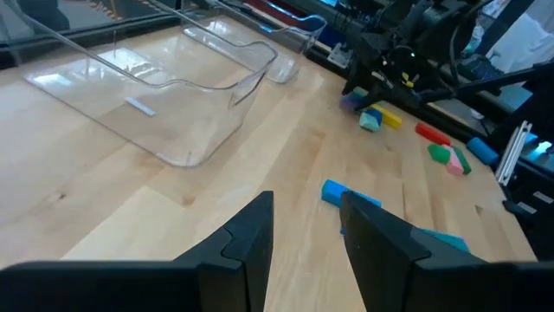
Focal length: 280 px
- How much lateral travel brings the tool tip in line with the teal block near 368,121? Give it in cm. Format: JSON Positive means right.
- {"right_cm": 14.9}
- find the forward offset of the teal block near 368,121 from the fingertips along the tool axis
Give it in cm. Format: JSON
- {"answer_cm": 40.3}
